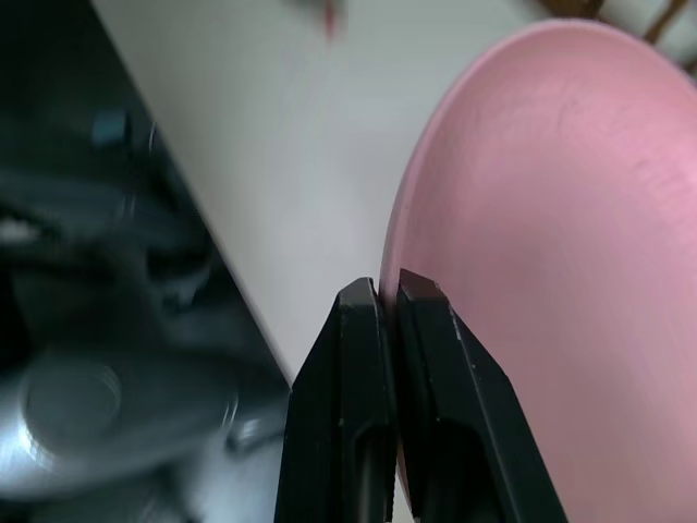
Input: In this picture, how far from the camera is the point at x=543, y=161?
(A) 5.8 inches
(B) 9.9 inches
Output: (A) 5.8 inches
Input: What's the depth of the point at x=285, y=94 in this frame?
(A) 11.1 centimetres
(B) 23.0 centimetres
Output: (B) 23.0 centimetres
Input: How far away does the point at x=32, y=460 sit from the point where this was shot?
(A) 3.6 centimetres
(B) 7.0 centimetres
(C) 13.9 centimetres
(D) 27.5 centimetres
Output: (D) 27.5 centimetres
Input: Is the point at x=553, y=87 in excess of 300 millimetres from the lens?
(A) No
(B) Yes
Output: (A) No
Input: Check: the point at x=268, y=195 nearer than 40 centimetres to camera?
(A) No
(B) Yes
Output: (B) Yes
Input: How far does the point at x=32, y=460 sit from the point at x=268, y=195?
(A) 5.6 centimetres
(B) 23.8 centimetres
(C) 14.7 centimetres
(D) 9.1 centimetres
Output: (B) 23.8 centimetres
